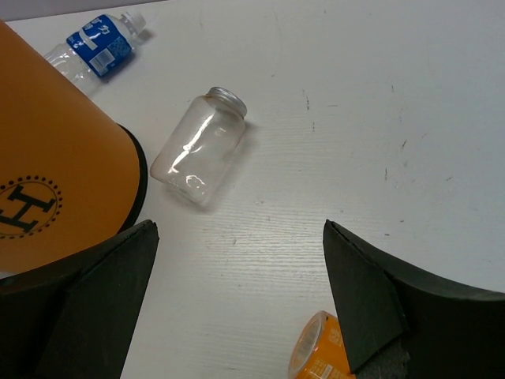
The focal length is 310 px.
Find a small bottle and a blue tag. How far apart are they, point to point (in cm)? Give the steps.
Small bottle: pixel (192, 162), depth ≈ 35.2 cm
Blue tag: pixel (99, 43), depth ≈ 44.4 cm
Offset in the image plane ≈ 23.9 cm
Depth offset = 44.4 - 35.2 = 9.2 cm
Straight-line distance = √(offset in the image plane² + depth offset²) = √(23.9² + 9.2²) = 25.6 cm
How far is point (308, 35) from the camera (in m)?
0.439
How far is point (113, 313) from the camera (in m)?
0.103
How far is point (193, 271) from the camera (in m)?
0.349
